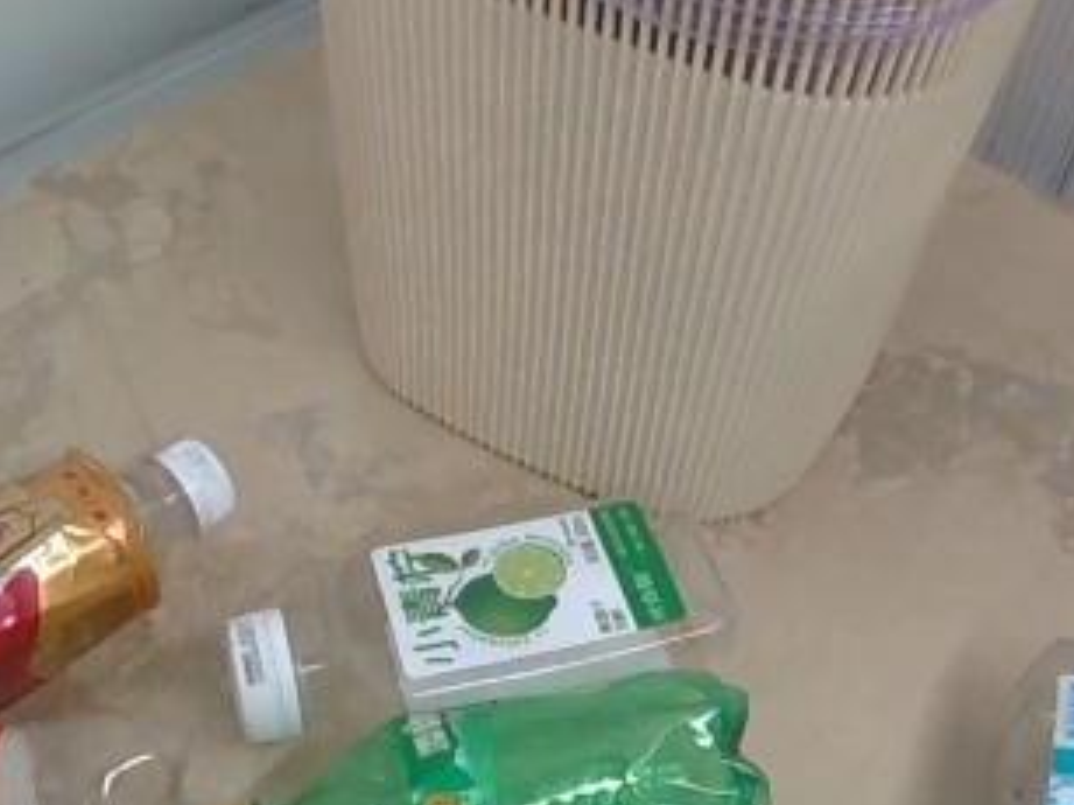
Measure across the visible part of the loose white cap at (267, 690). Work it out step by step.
True size ≈ 3.8 cm
Edge pixels: (256, 614), (274, 739)
Size in pixels = sqrt((274 - 256)^2 + (739 - 614)^2) = 126 px
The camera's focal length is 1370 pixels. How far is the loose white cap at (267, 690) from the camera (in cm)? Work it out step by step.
Depth = focal length * true size / size in pixels = 1370 * 3.8 / 126 = 41.3 cm
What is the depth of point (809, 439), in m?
0.52
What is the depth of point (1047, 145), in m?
0.77
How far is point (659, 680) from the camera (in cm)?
41.4
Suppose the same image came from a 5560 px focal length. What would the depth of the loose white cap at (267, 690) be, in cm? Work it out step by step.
Depth = focal length * true size / size in pixels = 5560 * 3.8 / 126 = 167.7 cm
